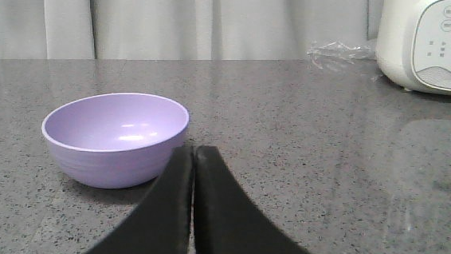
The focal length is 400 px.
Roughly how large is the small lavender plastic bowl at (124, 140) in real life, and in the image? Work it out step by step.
True size: about 11.4 cm
Edges: (47, 140), (183, 140)
Size in the image = 183 - 47 = 136 px
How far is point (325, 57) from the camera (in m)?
0.814
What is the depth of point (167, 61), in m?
0.800
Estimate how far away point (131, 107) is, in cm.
42.8
